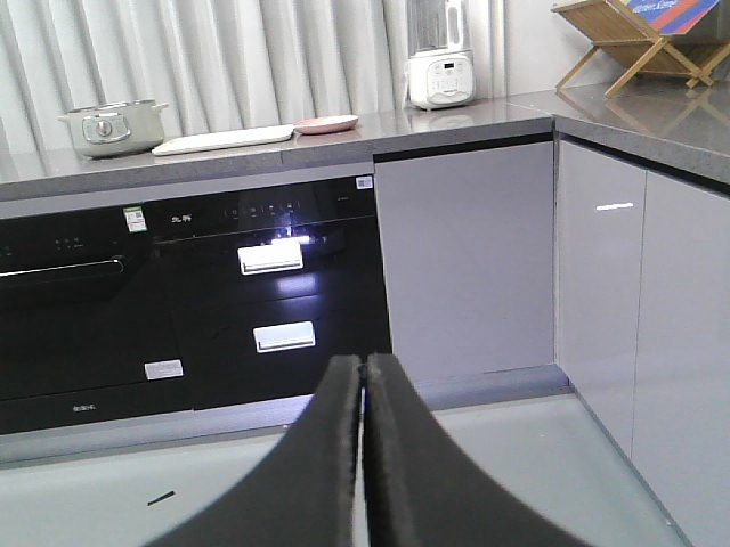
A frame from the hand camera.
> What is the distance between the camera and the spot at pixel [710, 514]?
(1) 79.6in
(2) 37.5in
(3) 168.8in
2
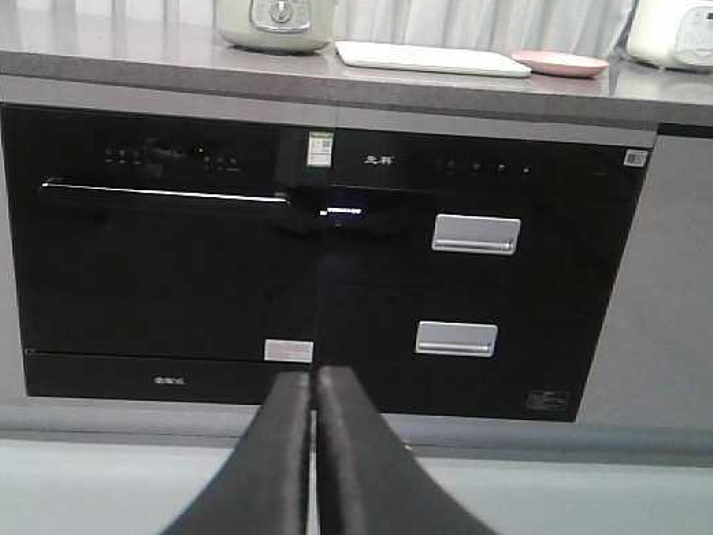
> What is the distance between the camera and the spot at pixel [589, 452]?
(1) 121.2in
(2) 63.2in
2
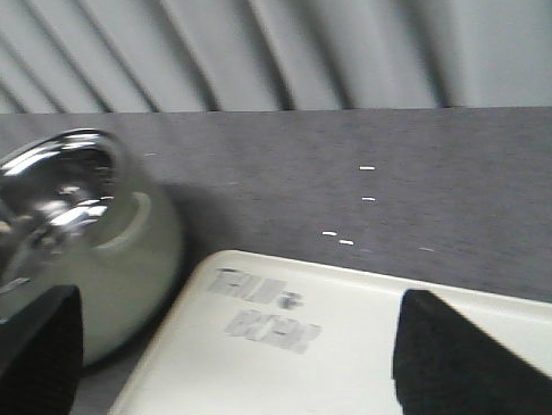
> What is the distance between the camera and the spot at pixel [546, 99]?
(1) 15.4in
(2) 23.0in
2
